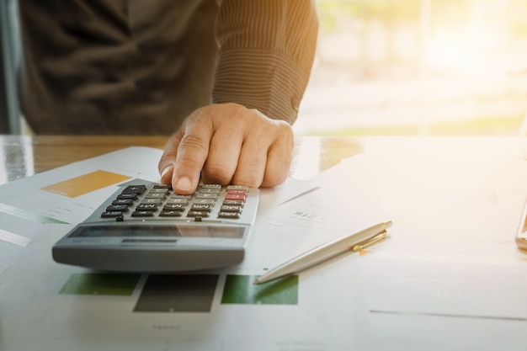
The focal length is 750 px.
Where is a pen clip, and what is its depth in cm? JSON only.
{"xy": [370, 241], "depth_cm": 54.4}
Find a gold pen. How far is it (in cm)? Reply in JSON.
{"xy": [328, 251], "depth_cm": 51.8}
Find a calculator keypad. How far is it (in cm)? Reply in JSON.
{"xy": [178, 203], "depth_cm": 56.8}
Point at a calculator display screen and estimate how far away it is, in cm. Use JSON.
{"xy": [158, 231], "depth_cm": 50.8}
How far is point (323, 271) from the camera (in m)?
0.503
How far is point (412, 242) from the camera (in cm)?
54.5
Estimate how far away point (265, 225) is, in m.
0.578
